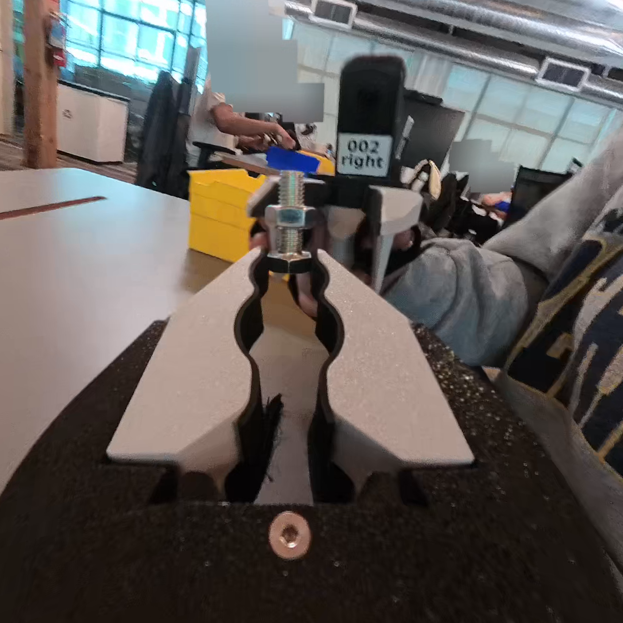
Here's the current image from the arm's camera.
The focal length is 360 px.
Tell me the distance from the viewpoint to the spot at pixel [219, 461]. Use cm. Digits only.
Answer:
7
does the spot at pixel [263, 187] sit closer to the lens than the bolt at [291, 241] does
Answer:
No
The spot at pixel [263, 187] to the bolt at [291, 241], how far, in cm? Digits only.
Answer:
5
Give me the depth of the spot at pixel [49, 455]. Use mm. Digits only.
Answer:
62
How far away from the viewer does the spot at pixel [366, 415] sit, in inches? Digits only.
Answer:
3
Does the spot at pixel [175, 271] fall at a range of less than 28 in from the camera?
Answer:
Yes
